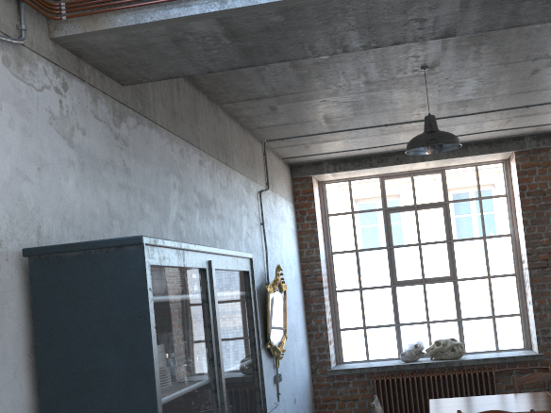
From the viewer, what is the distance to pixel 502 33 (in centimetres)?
680

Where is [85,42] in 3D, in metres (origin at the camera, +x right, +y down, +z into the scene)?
(-1.02, -0.88, 4.50)

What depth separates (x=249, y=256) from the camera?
582cm

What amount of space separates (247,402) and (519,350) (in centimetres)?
808

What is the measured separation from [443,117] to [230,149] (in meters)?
2.93

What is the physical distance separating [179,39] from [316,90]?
3.61 metres

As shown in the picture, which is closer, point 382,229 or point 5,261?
point 5,261

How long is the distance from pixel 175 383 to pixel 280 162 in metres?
7.84

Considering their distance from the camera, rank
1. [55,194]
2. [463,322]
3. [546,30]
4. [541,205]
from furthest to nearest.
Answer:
[463,322]
[541,205]
[546,30]
[55,194]

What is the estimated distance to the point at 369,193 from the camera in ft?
43.1

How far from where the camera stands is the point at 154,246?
3.80 m

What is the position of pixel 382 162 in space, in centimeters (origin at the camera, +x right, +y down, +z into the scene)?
(156, -64, 1228)

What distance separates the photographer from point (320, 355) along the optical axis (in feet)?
40.3

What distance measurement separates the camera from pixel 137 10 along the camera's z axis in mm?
4290

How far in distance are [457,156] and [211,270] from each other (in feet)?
26.3

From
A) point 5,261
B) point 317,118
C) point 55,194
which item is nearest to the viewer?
point 5,261

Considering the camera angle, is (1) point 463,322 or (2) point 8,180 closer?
(2) point 8,180

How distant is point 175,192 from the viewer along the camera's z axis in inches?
250

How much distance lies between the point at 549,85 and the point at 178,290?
5997 mm

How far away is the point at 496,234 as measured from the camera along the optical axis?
41.9ft

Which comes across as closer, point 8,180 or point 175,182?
point 8,180

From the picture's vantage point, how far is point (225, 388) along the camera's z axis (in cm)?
478

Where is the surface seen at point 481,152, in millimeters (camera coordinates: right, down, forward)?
(2936, -770, 12046)
